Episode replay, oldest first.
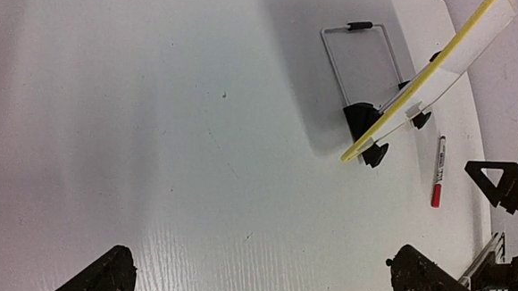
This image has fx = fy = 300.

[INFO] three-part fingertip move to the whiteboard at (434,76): right by 13 cm, then up by 2 cm, then forward by 14 cm
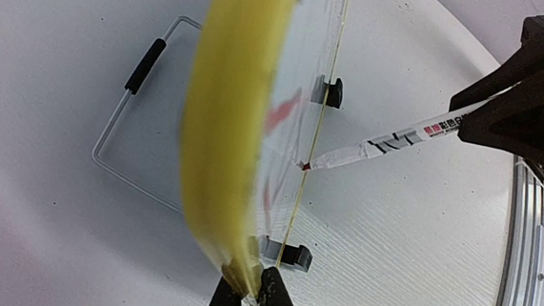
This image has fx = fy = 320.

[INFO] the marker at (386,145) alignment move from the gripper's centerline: right by 6 cm, then up by 1 cm
